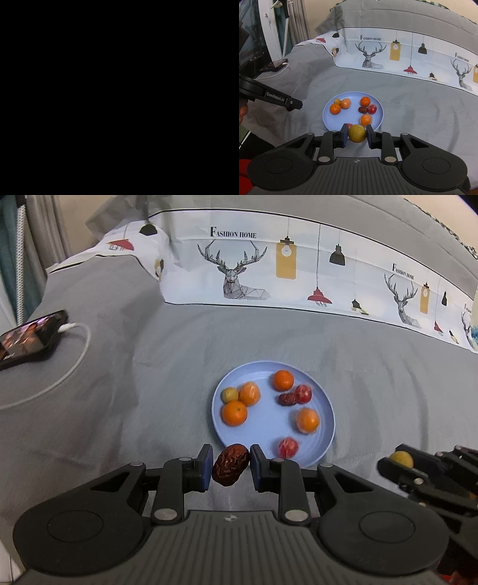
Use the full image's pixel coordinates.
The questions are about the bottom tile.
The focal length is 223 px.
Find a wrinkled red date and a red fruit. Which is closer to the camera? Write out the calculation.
Wrinkled red date: pixel (229, 463), depth ≈ 12.9 cm
Red fruit: pixel (288, 447), depth ≈ 30.1 cm
Compare the depths: 12.9 < 30.1
Closer: wrinkled red date
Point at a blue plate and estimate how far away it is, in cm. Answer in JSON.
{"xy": [323, 435], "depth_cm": 32.9}
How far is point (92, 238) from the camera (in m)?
0.59
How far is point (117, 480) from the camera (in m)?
0.08
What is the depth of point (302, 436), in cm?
33.5
